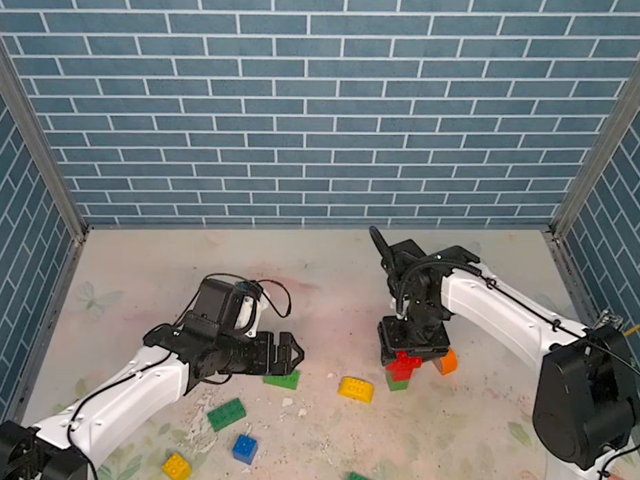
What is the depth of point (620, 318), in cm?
85.9
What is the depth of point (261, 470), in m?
0.870
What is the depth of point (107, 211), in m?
1.241
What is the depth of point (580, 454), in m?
0.518
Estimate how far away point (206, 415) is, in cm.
92.3
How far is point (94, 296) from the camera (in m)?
1.107
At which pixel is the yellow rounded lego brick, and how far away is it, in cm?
(351, 386), 95.0 cm
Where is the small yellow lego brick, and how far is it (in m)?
(179, 470), 0.833 m
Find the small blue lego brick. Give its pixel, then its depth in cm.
(245, 448), 85.6 cm
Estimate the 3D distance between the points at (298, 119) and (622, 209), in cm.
69.8
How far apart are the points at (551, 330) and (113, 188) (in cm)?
98.4
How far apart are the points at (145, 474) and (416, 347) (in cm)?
50.7
